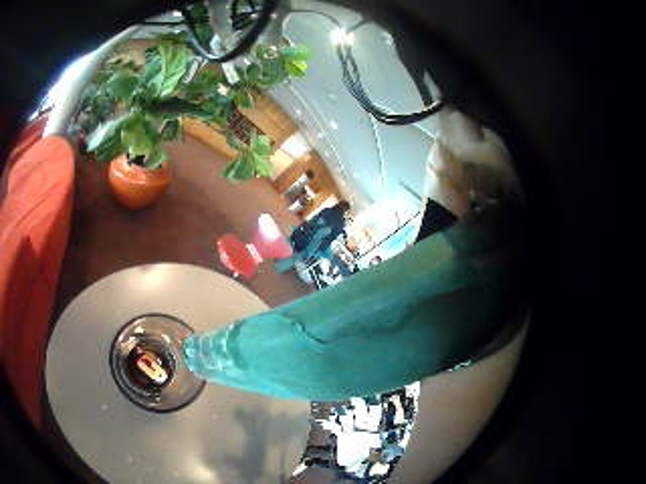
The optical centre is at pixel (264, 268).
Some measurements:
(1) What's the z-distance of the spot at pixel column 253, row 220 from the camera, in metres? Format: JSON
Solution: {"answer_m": 3.09}
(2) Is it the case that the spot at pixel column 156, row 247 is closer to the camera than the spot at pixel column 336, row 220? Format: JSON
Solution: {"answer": true}
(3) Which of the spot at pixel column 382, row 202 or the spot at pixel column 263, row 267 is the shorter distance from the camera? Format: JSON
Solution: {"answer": "spot at pixel column 263, row 267"}
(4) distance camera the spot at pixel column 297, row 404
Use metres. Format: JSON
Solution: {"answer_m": 0.47}
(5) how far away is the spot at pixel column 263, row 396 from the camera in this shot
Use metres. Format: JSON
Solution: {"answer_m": 0.41}
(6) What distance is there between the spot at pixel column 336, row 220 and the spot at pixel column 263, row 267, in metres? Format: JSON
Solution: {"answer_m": 1.38}
